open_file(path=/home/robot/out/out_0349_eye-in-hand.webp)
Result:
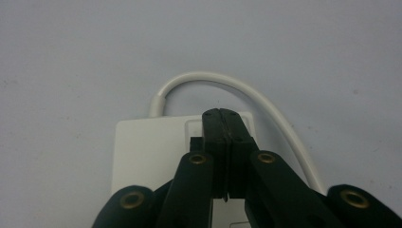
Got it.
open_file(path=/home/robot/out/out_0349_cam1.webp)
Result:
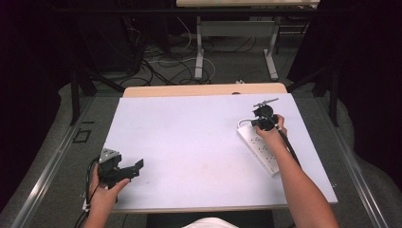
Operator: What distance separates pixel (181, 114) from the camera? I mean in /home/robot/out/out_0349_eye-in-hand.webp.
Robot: 15.2 cm
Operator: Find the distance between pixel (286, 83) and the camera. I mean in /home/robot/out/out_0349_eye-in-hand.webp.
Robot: 16.2 cm
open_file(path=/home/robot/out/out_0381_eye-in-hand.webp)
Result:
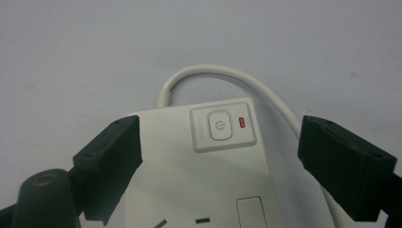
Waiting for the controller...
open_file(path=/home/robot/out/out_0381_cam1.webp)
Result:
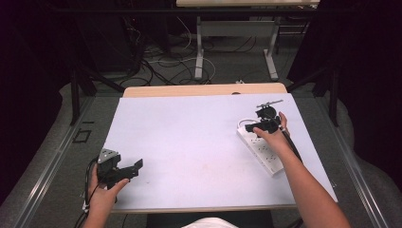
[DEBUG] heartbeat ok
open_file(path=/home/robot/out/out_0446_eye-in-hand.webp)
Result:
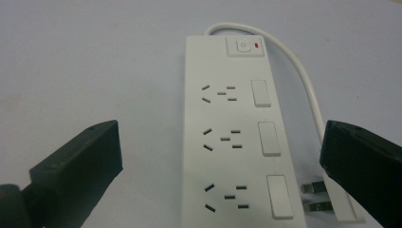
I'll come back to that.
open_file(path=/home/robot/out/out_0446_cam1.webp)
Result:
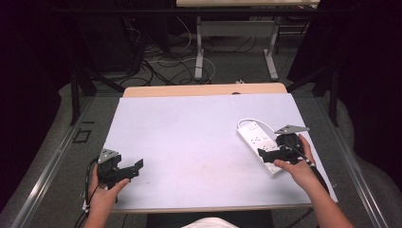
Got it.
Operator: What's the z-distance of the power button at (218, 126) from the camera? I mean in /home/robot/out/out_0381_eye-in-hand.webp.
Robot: 12.7 cm
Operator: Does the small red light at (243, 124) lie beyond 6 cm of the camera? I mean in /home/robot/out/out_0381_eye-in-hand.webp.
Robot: yes
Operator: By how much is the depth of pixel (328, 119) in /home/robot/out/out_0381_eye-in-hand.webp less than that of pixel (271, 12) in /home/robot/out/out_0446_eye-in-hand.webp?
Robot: 12.5 cm
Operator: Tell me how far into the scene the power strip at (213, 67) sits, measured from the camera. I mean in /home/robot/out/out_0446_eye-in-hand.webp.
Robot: 20.3 cm
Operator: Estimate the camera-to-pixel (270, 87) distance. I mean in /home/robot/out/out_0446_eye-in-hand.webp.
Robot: 19.1 cm
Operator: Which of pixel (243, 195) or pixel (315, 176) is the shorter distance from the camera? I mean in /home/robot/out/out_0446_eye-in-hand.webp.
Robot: pixel (243, 195)
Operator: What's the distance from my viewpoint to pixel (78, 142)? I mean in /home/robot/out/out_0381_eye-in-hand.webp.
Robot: 15.6 cm
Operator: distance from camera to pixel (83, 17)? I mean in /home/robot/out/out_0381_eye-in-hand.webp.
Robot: 20.3 cm
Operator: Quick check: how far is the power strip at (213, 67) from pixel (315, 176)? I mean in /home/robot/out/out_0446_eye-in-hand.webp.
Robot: 13.5 cm
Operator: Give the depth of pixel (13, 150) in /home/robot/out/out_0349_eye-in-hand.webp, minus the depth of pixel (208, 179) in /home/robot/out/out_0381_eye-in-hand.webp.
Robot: 2.4 cm
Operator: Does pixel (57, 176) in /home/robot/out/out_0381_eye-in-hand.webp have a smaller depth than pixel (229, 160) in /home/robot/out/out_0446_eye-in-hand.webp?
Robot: yes
